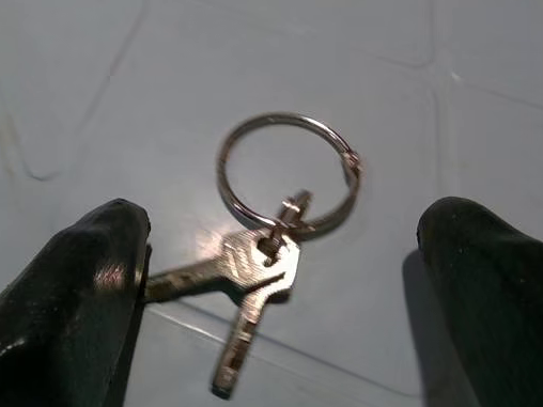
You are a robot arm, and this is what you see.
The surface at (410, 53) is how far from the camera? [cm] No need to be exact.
About 16 cm
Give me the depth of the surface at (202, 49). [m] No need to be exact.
About 0.15 m
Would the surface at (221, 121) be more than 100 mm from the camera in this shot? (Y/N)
Y
